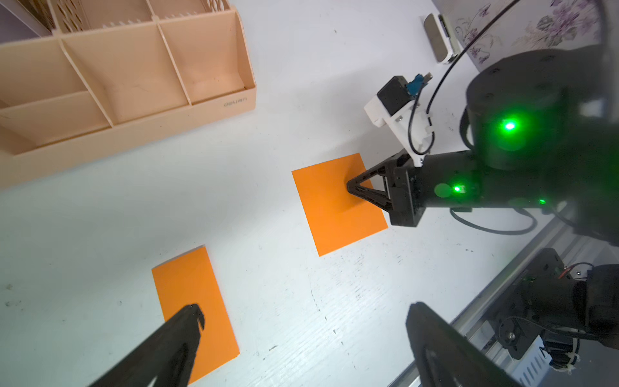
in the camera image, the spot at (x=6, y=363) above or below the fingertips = below
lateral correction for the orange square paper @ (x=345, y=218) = right
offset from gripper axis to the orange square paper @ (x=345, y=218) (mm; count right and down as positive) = [57, 88]
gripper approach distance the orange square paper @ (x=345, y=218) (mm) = 203
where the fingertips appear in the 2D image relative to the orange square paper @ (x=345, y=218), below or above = below
